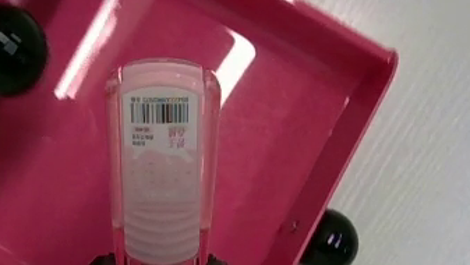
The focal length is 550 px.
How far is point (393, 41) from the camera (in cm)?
26.9
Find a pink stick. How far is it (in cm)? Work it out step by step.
Location: (166, 232)
Endpoints: (113, 216), (211, 216)
Size in the image = 211 - 113 = 98 px
True size ≈ 2.4 cm
Depth = focal length × true size / size in the image = 550 × 2.4 / 98 = 13.5 cm
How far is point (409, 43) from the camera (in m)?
0.270
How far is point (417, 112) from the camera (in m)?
0.269
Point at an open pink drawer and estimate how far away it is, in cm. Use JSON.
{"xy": [289, 120], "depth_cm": 25.9}
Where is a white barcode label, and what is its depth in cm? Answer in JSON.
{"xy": [159, 124], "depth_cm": 11.8}
